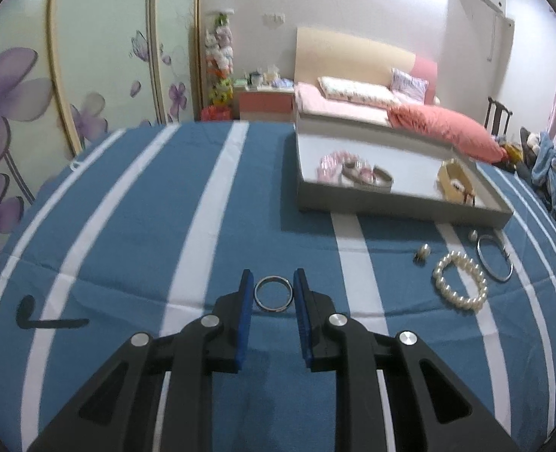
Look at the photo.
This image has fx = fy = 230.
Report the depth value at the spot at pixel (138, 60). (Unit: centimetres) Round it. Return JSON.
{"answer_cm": 85}

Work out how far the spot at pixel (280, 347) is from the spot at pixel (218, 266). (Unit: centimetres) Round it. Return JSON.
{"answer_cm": 8}

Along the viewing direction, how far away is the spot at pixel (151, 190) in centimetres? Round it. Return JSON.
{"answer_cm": 24}

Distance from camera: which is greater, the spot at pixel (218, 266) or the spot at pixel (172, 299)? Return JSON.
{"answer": "spot at pixel (218, 266)"}

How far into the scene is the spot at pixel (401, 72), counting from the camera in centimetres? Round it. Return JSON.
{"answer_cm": 159}

